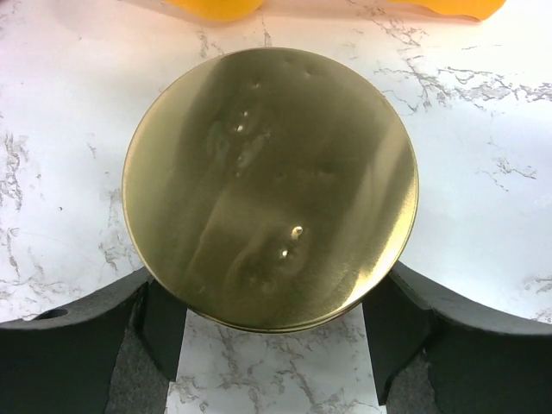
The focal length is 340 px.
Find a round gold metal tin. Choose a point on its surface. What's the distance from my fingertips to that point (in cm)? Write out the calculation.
Where the fingertips would meet: pixel (277, 250), depth ≈ 14.9 cm
Round gold metal tin: pixel (271, 172), depth ≈ 9.2 cm
Forward = object depth − fingertip depth = 9.2 − 14.9 = -5.7 cm
Right of the fingertips ≈ -0.1 cm
Down from the fingertips ≈ -2.8 cm
Straight-line distance = √(forward² + right² + down²) = √((-5.7)² + (-0.1)² + (-2.8)²) = 6.4 cm
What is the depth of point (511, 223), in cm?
15.6
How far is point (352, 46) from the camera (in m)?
0.178
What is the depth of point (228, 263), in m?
0.087
